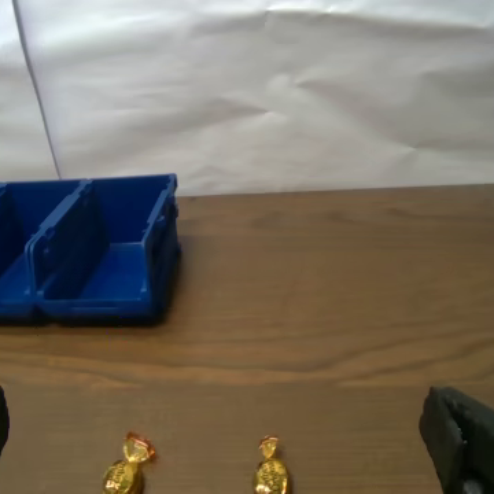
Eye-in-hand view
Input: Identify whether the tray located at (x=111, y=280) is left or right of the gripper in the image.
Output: left
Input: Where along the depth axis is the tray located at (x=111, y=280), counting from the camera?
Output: 450 mm
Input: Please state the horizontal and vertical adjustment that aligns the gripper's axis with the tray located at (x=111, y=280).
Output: left by 113 mm and down by 166 mm
